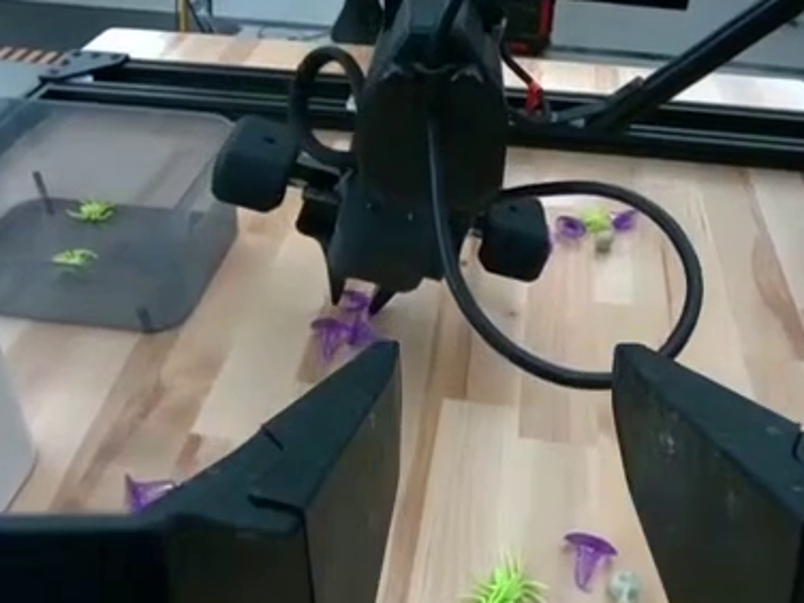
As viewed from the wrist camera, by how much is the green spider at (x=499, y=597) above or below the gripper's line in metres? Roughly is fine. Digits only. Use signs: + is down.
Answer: 0.19
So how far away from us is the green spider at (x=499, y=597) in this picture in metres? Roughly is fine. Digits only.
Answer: 0.30
